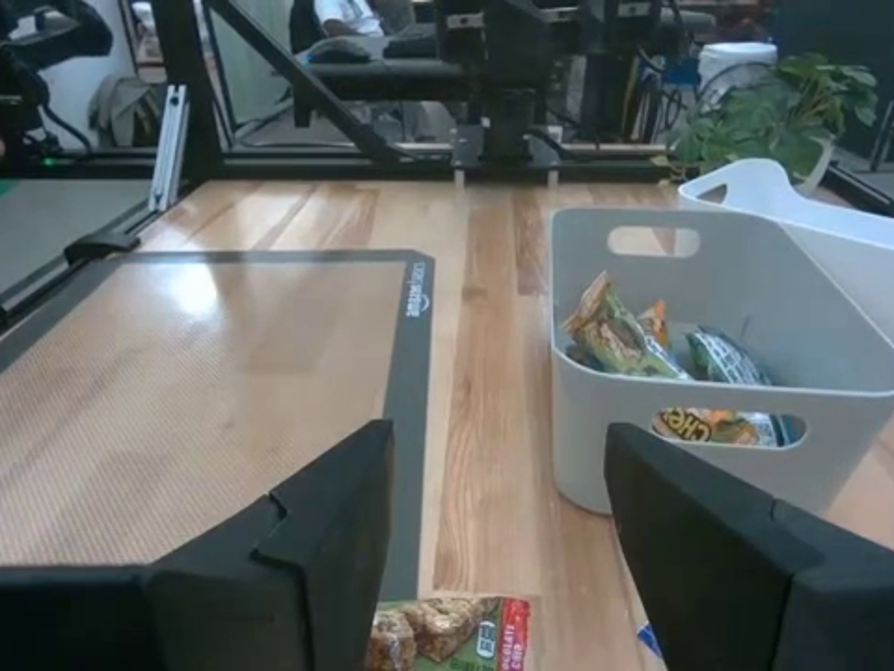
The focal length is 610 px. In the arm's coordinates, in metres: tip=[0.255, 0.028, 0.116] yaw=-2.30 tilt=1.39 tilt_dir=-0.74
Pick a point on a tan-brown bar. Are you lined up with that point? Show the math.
Tan-brown bar: pixel (453, 630)
Where the gripper would land if lowered straight down: below the image
Error right in the image ~ -0.005 m
Error up in the image ~ 0.040 m
Image right, in the arm's axes = (cos(yaw), sin(yaw)) = (cos(-2.30), sin(-2.30)) = (-0.666, -0.746)
Image up, in the arm's axes = (-sin(yaw), cos(yaw)) = (0.746, -0.666)
Move = error right * image right + error up * image up = -0.005 * (-0.666, -0.746) + 0.040 * (0.746, -0.666) = (0.033, -0.023) m
New position = tip + move = (0.255, 0.028) + (0.033, -0.023) = (0.288, 0.005) m
Distance to move = sqrt(0.033**2 + (-0.023)**2) = 0.040 m
Lined up (within 0.02 m)? 0.040 >= 0.02, so no
